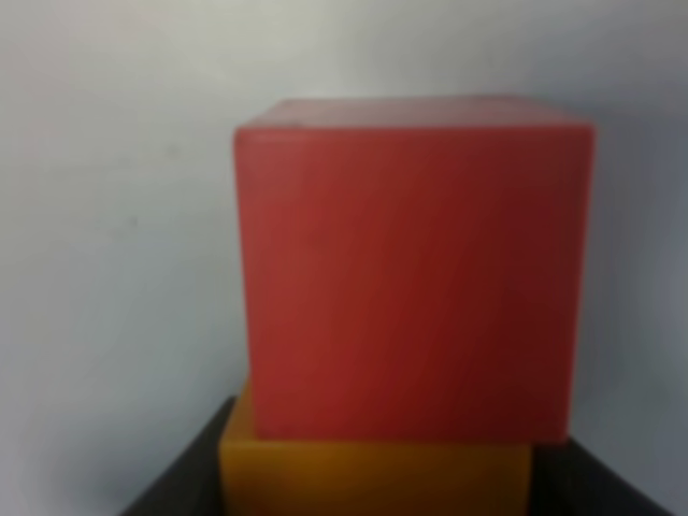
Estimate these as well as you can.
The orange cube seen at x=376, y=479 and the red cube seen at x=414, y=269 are 33 mm apart.
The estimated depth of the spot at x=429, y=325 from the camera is 83 mm.
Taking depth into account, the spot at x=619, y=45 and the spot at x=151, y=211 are 85 mm apart.
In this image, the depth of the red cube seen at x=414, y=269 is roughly 80 mm.
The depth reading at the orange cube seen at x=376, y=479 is 93 mm.
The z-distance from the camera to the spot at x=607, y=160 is 114 mm.
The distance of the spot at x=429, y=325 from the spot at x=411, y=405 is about 12 mm.
